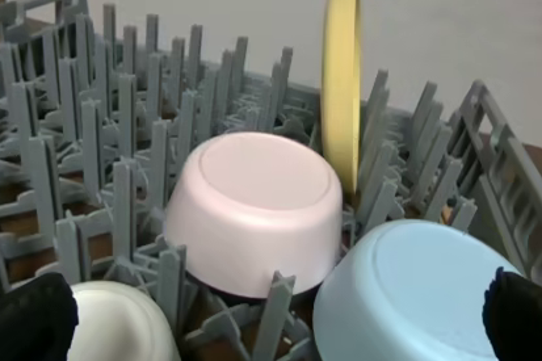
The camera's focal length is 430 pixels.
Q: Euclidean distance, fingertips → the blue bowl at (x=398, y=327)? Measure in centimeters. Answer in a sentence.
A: Measured from the fingertips, the blue bowl at (x=398, y=327) is 10.9 centimeters away.
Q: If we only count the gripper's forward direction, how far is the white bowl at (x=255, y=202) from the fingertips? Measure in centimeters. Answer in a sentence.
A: Along where the gripper points, the separation between its tips and the white bowl at (x=255, y=202) is 12.6 centimeters.
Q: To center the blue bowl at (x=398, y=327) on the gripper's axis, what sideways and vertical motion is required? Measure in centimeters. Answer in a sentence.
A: To center the blue bowl at (x=398, y=327) on the tool axis, the gripper moves 5.3 centimeters to the right and 7.6 centimeters down.
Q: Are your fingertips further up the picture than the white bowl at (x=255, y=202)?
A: No.
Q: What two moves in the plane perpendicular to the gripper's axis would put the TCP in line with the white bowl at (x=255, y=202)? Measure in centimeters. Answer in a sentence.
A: To line the gripper up with the white bowl at (x=255, y=202) in its own frame, it should move 1.0 centimeters to the left and 5.8 centimeters down.
